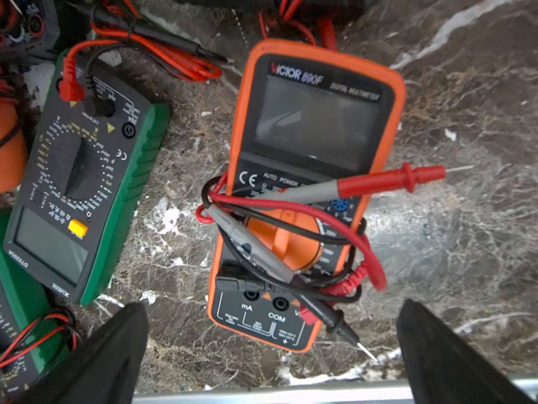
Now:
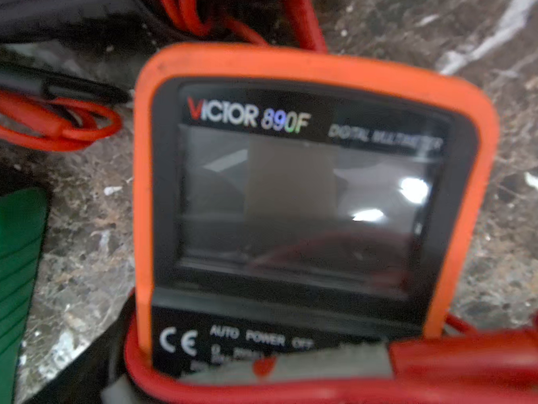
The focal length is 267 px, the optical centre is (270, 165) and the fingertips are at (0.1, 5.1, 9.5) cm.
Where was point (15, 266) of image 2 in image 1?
[153, 146]
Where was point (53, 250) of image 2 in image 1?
[166, 146]
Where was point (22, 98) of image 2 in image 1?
[183, 53]
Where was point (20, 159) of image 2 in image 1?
[159, 90]
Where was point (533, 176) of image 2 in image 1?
[449, 131]
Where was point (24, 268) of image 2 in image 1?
[155, 149]
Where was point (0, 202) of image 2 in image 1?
[156, 106]
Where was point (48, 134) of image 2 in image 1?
[193, 70]
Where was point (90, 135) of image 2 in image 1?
[209, 75]
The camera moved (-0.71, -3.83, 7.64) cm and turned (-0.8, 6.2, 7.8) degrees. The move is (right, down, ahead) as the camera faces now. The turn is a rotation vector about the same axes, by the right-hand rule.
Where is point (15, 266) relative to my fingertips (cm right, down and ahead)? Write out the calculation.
Match in image 1: (153, 146)
Lens distortion: small, but non-square pixels can throw off triangulation
Depth ≈ 10.2 cm
Right of the camera ≈ -9.8 cm
Down from the camera ≈ 3.6 cm
Offset = (right, down, depth) - fingertips = (-9.8, 3.6, 10.2) - (0.1, 5.1, 9.5) = (-9.9, -1.5, 0.7) cm
Would closing now pinch that exact spot? no
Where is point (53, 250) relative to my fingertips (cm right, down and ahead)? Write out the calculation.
Match in image 1: (166, 146)
Lens distortion: small, but non-square pixels can throw off triangulation
Depth ≈ 11.4 cm
Right of the camera ≈ -9.3 cm
Down from the camera ≈ 3.4 cm
Offset = (right, down, depth) - fingertips = (-9.3, 3.4, 11.4) - (0.1, 5.1, 9.5) = (-9.4, -1.7, 1.9) cm
Would closing now pinch that exact spot? no
